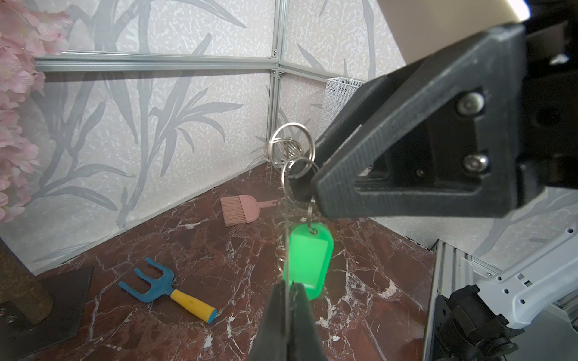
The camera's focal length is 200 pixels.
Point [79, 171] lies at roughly 0.461 m from the camera.
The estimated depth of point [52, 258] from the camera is 0.460 m.
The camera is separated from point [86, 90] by 0.420 m.
